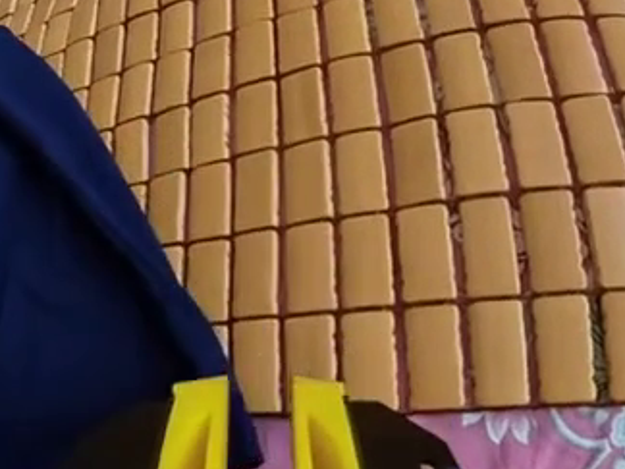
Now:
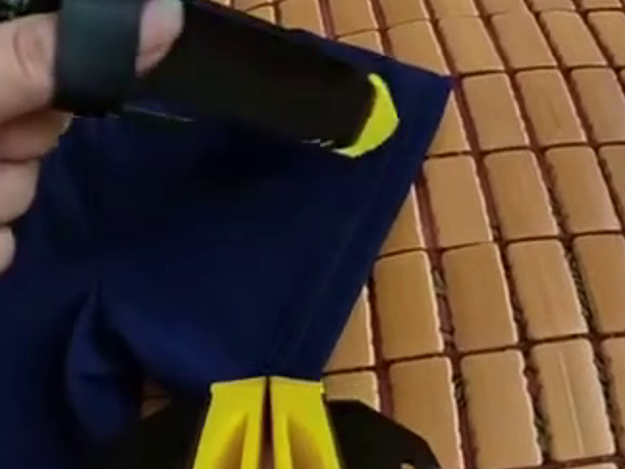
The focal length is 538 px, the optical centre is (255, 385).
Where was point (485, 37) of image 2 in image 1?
out of view
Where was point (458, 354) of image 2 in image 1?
out of view
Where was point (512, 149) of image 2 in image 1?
out of view
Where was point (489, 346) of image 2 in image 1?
out of view
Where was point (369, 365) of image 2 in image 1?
out of view
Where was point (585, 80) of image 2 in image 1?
out of view
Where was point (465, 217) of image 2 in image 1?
out of view
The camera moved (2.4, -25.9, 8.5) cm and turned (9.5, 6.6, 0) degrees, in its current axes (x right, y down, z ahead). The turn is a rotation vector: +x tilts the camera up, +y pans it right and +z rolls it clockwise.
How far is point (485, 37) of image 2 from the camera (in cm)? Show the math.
Same point in image 1: out of view, so can't triangulate
Estimated depth ~ 19.1 cm
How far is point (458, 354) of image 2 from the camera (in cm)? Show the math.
Same point in image 1: out of view, so can't triangulate
Estimated depth ~ 16.7 cm
